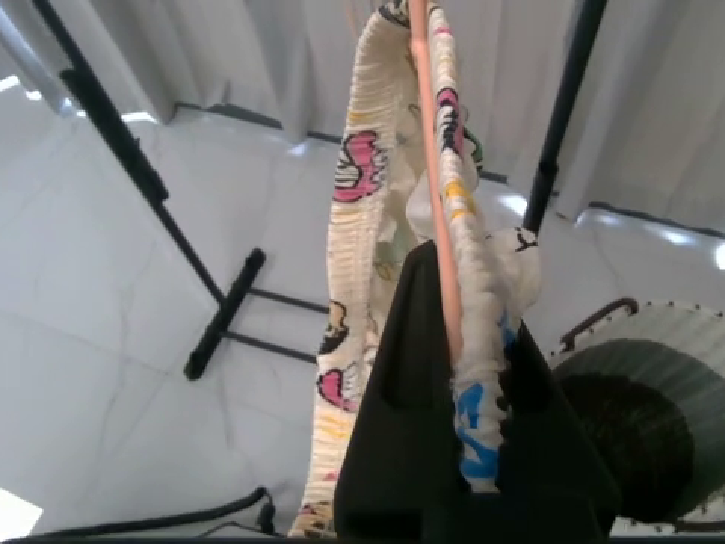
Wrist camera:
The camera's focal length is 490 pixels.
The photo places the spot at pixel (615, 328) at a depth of 2.7 ft.
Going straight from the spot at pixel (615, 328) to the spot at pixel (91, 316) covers 4.4 ft.
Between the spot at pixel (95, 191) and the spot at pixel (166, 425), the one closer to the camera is the spot at pixel (166, 425).
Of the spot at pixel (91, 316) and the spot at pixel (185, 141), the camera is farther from the spot at pixel (185, 141).
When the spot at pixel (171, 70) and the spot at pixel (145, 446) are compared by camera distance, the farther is the spot at pixel (171, 70).
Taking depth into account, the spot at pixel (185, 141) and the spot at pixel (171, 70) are 0.8 ft apart.
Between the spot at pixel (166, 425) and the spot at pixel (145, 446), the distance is 0.2 ft.
